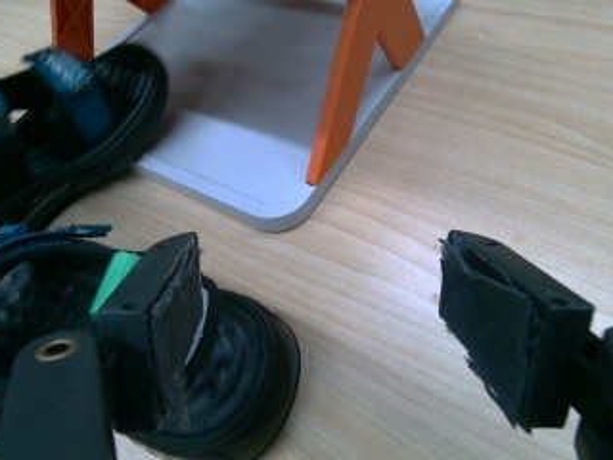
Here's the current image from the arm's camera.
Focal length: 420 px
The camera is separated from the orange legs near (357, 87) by 22 centimetres.
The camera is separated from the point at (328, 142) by 22 centimetres.
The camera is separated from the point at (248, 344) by 16 centimetres.
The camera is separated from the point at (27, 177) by 24 centimetres.
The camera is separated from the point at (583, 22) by 29 centimetres.
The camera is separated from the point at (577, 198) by 21 centimetres.
